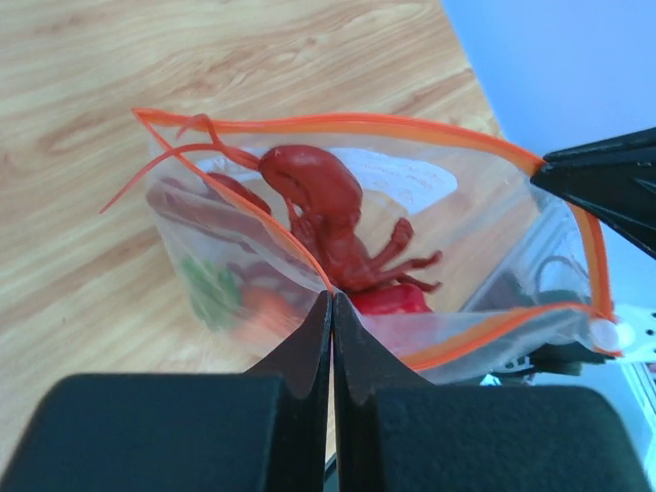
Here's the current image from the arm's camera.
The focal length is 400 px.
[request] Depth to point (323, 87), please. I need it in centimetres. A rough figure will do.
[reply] About 44 centimetres.
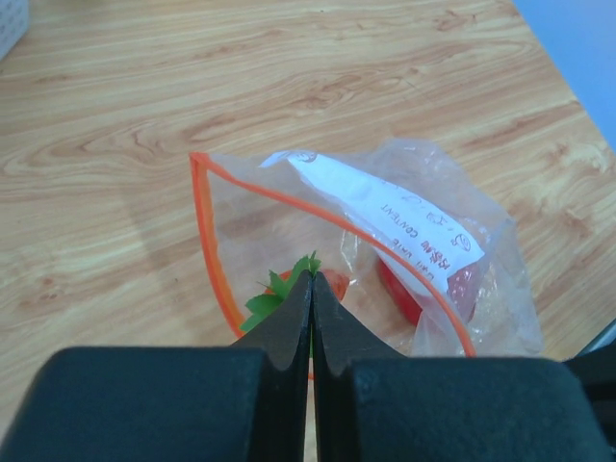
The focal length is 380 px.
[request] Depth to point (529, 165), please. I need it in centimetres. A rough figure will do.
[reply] About 47 centimetres.
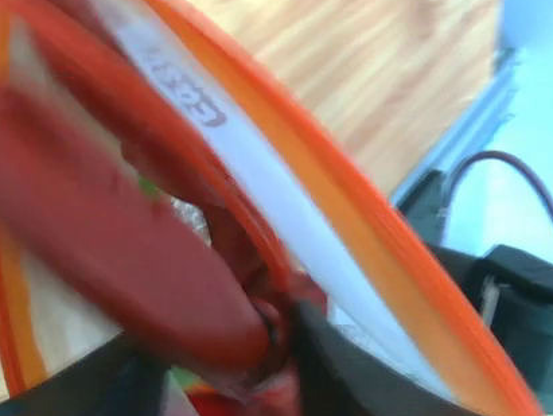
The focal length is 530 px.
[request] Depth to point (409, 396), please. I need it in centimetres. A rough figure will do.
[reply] About 8 centimetres.
